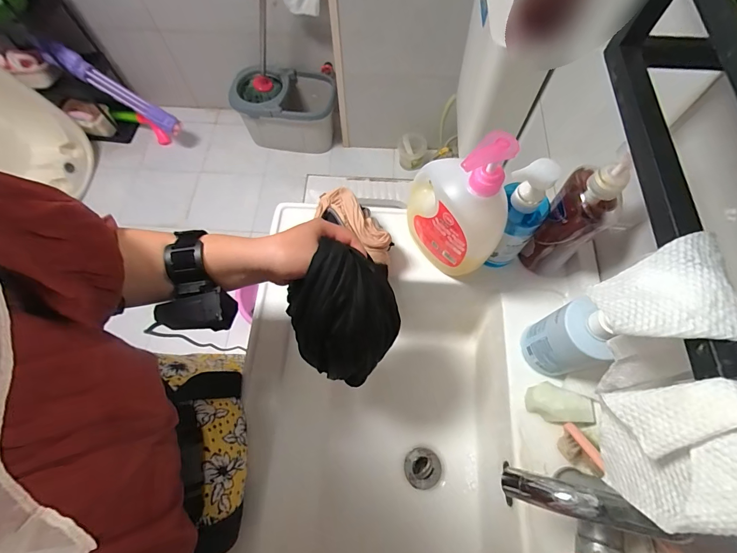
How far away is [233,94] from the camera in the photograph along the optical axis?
1478mm

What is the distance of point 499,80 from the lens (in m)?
0.786

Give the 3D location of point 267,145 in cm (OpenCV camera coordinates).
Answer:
(-46.3, -59.9, 164.8)

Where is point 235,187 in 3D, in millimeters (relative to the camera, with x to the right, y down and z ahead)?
(-616, -414, 1667)

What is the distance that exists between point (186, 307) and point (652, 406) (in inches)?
14.98

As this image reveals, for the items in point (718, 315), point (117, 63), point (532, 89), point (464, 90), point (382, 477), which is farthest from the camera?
point (117, 63)

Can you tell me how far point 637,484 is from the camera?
242 millimetres

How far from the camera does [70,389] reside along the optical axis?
216 millimetres

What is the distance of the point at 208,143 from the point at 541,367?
5.551 ft

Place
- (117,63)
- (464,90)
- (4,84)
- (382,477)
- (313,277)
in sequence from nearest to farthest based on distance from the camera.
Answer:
(313,277) < (382,477) < (464,90) < (4,84) < (117,63)

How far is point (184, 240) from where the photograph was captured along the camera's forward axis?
0.353 metres

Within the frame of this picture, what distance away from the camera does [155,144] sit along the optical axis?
164.9cm

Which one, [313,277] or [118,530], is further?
[313,277]

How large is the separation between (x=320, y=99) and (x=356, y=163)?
32.3 cm

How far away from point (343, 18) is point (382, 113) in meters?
0.382

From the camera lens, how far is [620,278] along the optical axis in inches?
9.89

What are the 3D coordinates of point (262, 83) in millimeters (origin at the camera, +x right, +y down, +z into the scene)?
(-434, -786, 1466)

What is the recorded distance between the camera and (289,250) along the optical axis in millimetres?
355

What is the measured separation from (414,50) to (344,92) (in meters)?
0.328

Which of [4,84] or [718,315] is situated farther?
[4,84]

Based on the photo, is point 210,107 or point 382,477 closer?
point 382,477

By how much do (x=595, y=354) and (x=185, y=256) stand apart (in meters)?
0.434

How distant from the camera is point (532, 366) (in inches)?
19.32
